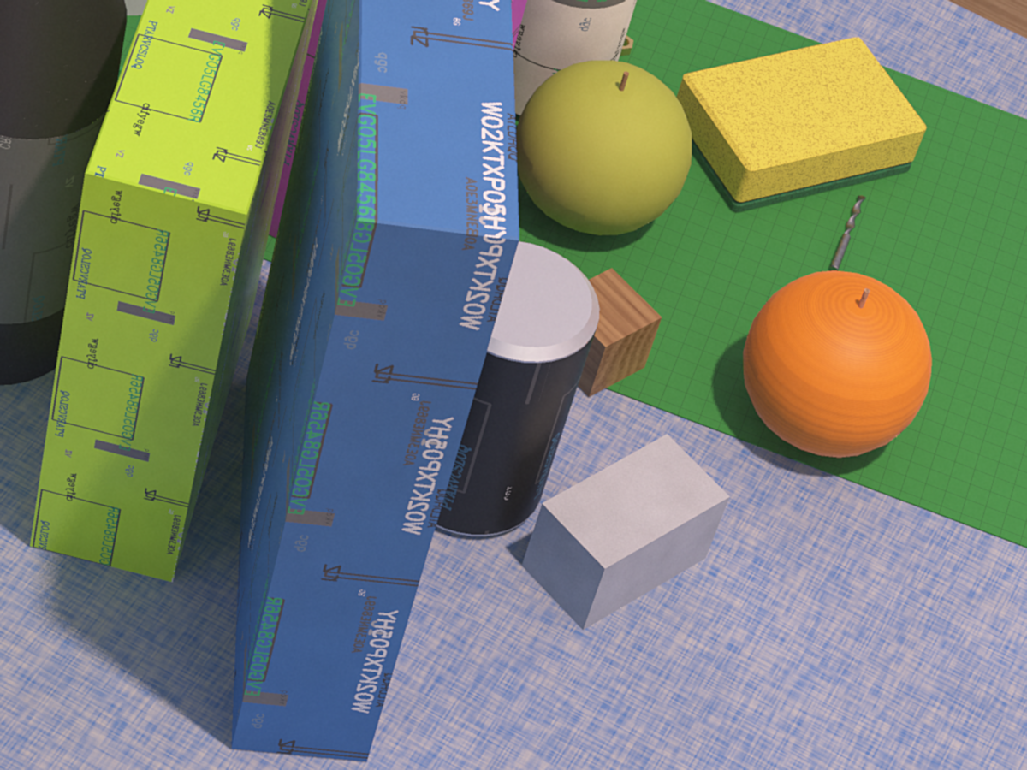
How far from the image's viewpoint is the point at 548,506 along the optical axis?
139.2cm

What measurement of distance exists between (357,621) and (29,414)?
226 millimetres

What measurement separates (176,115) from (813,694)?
380 millimetres

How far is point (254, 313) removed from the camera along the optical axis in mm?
1487

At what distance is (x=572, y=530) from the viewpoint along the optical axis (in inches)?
54.56

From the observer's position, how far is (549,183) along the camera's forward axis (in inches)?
59.80

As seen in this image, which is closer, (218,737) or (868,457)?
(218,737)

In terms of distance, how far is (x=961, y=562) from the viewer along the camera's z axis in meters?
1.474

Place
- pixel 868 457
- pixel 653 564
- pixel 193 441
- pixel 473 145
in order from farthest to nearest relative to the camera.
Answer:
1. pixel 868 457
2. pixel 653 564
3. pixel 193 441
4. pixel 473 145

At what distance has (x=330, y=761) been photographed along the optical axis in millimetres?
1338

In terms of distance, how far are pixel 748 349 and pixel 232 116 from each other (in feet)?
1.051

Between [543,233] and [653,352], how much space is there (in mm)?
82

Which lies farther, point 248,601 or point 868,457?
point 868,457

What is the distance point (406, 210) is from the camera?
1.112 metres

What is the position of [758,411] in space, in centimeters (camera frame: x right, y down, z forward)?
(10.8, 1.2, 147.8)

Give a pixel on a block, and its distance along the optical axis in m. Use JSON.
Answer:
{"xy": [624, 530], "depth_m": 1.391}

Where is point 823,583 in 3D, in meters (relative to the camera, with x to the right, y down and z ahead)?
(0.135, 0.086, 1.451)

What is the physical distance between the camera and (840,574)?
1.456 meters
